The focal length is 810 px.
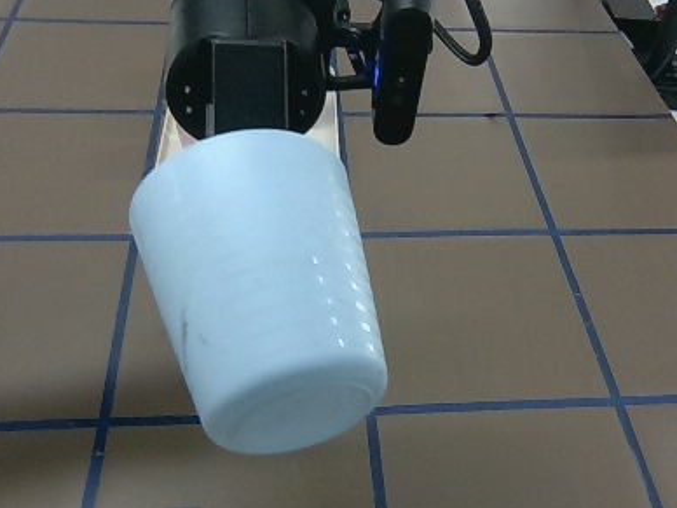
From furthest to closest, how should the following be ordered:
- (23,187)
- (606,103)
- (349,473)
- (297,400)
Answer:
(606,103)
(23,187)
(349,473)
(297,400)

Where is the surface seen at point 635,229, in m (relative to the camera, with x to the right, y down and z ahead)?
(0.354, -0.029, 0.948)

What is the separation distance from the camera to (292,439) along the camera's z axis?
0.968 ft

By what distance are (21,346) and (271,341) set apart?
600 millimetres

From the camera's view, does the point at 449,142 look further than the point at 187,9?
Yes

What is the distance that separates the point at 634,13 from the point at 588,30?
0.125 m

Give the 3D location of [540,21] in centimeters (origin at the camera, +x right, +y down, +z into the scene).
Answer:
(33.0, -38.1, 130.7)

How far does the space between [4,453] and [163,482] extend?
14.1 centimetres

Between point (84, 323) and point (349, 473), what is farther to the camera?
point (84, 323)

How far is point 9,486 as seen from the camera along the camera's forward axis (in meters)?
0.692

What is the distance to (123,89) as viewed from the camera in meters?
1.115

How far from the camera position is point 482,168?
102.1cm

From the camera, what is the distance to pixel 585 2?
136.2cm

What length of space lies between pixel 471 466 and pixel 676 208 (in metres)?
0.467

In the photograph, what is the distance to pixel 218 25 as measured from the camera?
0.361m

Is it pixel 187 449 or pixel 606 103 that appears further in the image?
pixel 606 103

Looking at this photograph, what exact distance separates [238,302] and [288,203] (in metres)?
0.043

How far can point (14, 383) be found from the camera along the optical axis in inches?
30.13

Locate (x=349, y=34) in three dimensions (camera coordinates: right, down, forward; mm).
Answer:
(6, -109, 401)

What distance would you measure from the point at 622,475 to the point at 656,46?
831 mm

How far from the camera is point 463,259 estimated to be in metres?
0.901

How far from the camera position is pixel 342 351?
10.73 inches

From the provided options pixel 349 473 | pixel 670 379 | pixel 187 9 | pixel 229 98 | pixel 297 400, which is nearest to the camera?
pixel 297 400
